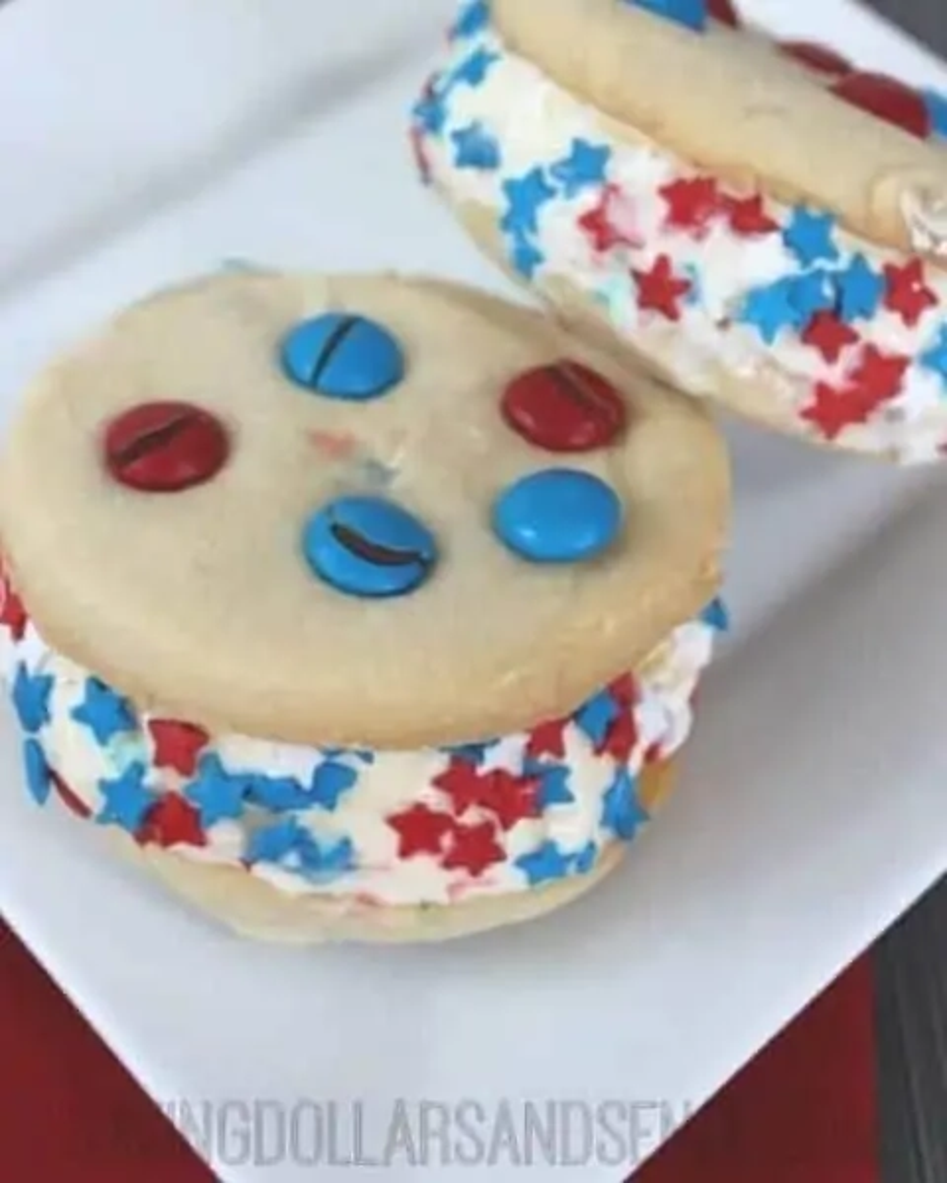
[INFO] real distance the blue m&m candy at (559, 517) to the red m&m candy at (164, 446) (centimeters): 4.3
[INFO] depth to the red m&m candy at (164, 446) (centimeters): 45.2
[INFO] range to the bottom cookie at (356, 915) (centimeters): 46.0
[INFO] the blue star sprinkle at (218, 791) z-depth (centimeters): 44.6
